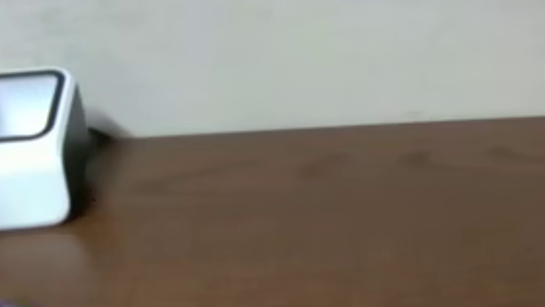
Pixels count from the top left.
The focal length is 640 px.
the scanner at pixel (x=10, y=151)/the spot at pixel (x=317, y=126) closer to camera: scanner at pixel (x=10, y=151)
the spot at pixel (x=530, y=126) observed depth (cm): 59
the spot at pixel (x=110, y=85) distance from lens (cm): 61
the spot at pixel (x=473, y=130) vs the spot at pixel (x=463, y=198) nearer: spot at pixel (x=463, y=198)
